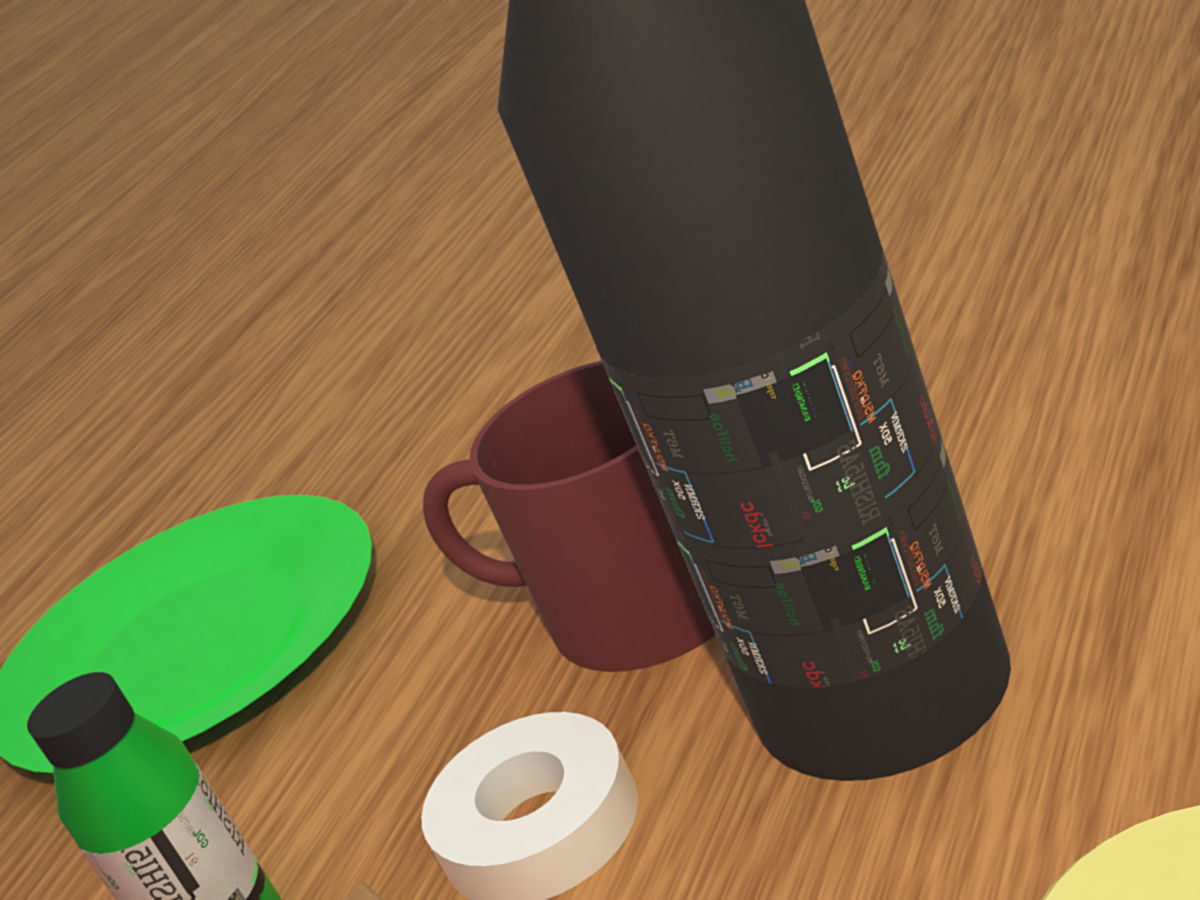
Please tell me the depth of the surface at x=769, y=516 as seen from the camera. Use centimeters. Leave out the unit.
49.9
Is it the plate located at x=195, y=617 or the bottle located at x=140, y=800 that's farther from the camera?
plate
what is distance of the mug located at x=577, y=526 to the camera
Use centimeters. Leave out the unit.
60.8
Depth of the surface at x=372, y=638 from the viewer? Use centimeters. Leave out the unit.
72.2
